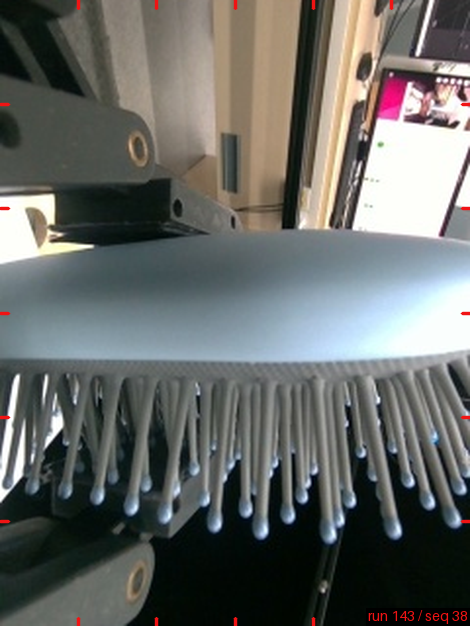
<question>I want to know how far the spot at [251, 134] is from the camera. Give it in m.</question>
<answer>About 1.35 m.</answer>
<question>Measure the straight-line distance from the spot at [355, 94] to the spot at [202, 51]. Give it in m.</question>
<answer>About 0.83 m.</answer>
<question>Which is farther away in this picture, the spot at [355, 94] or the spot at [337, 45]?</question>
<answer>The spot at [355, 94].</answer>
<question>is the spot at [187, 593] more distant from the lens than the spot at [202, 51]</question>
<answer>Nope.</answer>
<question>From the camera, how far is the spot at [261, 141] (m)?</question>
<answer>About 1.35 m.</answer>
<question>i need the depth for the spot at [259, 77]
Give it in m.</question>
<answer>About 1.23 m.</answer>
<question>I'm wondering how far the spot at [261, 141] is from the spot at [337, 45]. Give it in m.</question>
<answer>About 0.38 m.</answer>
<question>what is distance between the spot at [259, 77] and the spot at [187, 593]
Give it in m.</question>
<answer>About 1.39 m.</answer>
